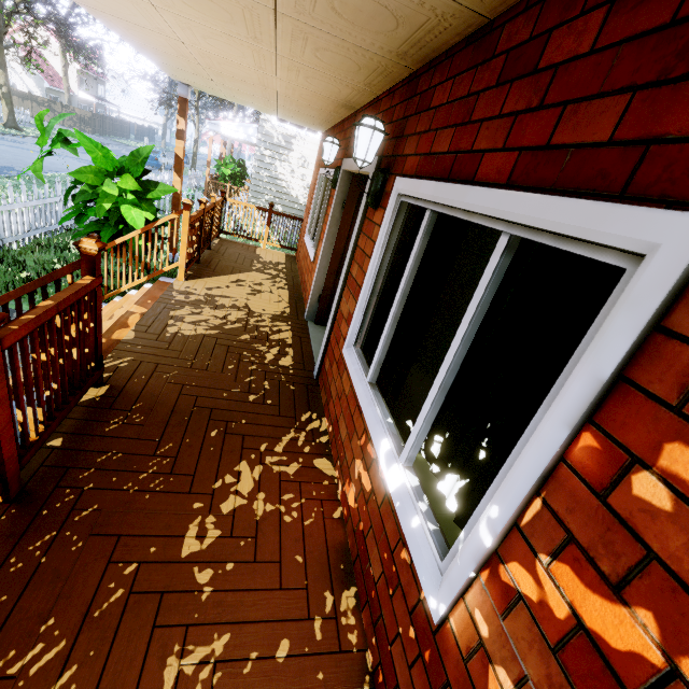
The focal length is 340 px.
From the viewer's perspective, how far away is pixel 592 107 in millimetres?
982

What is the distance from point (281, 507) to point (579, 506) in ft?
6.12

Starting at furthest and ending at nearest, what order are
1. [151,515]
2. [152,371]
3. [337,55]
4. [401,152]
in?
[152,371], [337,55], [401,152], [151,515]

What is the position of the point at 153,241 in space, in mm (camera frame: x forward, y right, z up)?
(5656, -3137, 1688)

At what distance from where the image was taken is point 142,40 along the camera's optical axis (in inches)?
163

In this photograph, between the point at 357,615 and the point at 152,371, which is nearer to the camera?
the point at 357,615

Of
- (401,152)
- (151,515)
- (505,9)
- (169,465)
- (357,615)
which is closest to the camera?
(505,9)

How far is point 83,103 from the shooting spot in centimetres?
4503

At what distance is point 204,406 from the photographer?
2910 mm

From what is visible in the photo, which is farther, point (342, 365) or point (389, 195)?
point (342, 365)

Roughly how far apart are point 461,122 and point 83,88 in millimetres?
63420

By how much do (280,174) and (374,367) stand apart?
15231 mm

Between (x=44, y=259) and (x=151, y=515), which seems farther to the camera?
(x=44, y=259)

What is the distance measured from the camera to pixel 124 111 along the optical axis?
58.6 meters

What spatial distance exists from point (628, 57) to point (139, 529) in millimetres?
2760

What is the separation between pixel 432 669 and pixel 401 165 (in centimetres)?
270

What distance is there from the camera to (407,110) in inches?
98.0

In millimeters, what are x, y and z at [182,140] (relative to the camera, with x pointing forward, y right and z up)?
(7086, -3333, 4196)

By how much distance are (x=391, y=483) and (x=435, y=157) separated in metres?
1.76

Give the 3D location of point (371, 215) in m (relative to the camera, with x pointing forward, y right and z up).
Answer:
(2.89, 0.23, 1.08)

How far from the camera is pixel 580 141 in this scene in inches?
39.4

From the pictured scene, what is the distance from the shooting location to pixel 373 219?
2848 mm

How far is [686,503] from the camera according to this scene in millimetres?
638
